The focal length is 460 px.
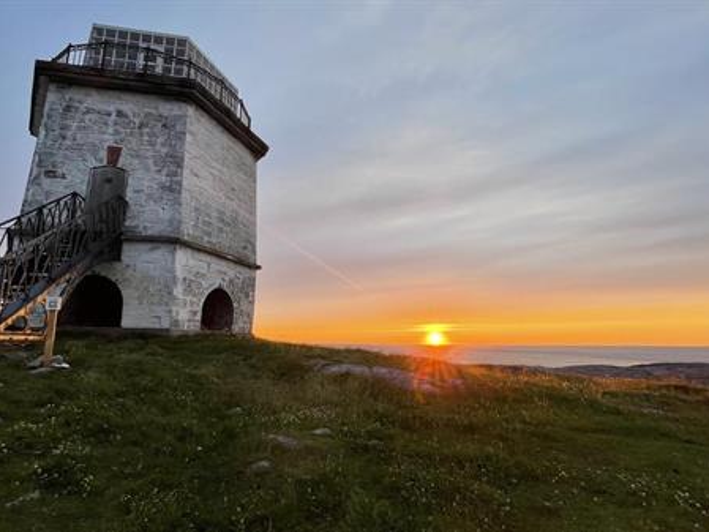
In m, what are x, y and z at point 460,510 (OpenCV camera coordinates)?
(1.46, 3.40, 6.39)

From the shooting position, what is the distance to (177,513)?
6135mm

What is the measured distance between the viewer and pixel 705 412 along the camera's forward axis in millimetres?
14316

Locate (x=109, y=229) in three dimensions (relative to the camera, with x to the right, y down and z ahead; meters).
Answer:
(-10.05, -1.48, 18.48)

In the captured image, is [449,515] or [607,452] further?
[607,452]

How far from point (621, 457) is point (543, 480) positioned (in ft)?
8.96

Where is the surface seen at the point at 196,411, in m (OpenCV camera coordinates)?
(-3.69, 3.38, 10.55)

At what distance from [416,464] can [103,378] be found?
8269 mm

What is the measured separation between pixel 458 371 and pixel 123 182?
52.6ft

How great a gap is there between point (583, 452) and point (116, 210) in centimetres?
1851

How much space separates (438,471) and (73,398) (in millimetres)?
8028

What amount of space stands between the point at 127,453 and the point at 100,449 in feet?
1.66

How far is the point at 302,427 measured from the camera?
9616mm

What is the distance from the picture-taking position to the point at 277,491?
6.68 metres

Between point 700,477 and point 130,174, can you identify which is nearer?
point 700,477

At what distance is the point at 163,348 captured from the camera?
17.0 metres

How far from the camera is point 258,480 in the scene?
704 cm

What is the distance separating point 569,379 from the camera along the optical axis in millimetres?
19755

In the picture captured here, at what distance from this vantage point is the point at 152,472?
7399 millimetres

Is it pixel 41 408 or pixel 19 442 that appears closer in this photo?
pixel 19 442

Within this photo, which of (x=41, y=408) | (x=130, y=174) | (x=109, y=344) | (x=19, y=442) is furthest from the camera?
(x=130, y=174)

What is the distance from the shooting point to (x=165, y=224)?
19.7 metres

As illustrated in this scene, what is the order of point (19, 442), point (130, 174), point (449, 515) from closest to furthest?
point (449, 515), point (19, 442), point (130, 174)
